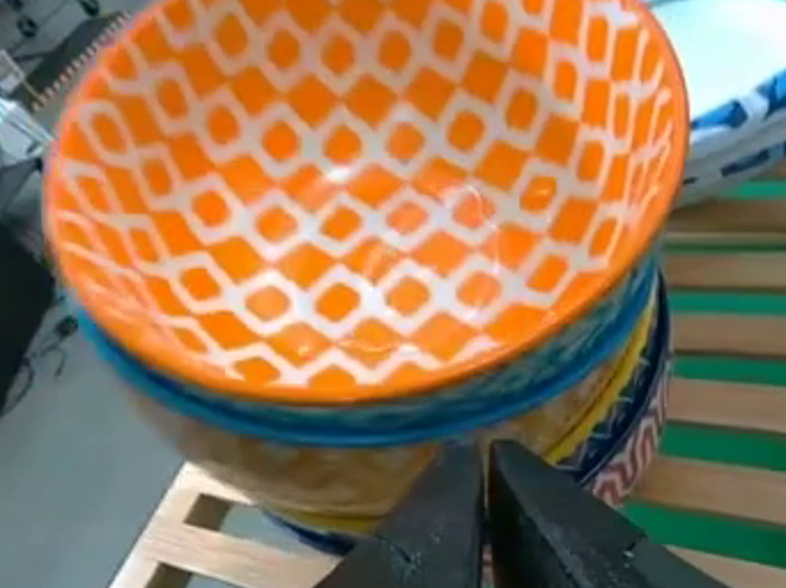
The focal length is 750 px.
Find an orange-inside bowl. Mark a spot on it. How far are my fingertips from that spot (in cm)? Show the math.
Where the fingertips would meet: at (484, 471), depth ≈ 11.0 cm
Orange-inside bowl: at (366, 168), depth ≈ 18.6 cm
Forward = object depth - fingertip depth = 18.6 - 11.0 = 7.6 cm
Right of the fingertips ≈ -2.2 cm
Down from the fingertips ≈ -6.2 cm
Distance = sqrt(forward^2 + right^2 + down^2) = sqrt(7.6^2 + (-2.2)^2 + (-6.2)^2) = 10.1 cm
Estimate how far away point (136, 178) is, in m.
0.156
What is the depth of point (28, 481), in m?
1.924
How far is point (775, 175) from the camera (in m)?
0.268
